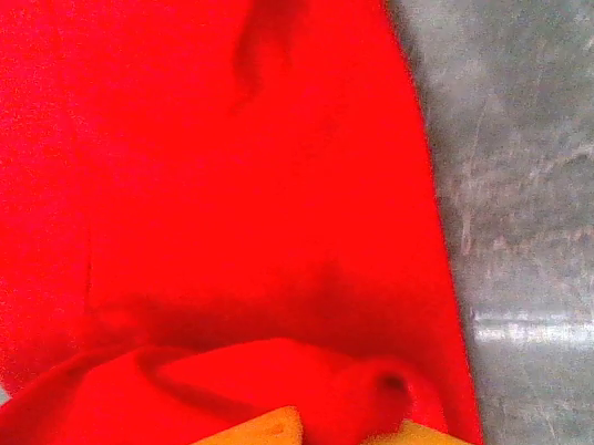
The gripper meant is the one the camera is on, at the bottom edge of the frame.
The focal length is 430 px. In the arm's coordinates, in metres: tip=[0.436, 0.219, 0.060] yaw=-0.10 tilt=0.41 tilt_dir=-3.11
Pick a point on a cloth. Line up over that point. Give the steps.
Cloth: pixel (202, 188)
Where the gripper would land: (365, 355)
Error right in the image ≈ -0.046 m
Error up in the image ≈ 0.040 m
Image right, in the arm's axes = (cos(yaw), sin(yaw)) = (cos(-0.10), sin(-0.10)) = (0.995, -0.100)
Image up, in the arm's axes = (-sin(yaw), cos(yaw)) = (0.100, 0.995)
Move = error right · image right + error up · image up = -0.046 · (0.995, -0.100) + 0.040 · (0.100, 0.995) = (-0.042, 0.044) m
New position = tip + move = (0.436, 0.219) + (-0.042, 0.044) = (0.394, 0.263) m
Length of the move = √((-0.042)² + 0.044²) = 0.061 m
Lined up to begin with (within 0.02 m)? 0.061 ≥ 0.02, so no
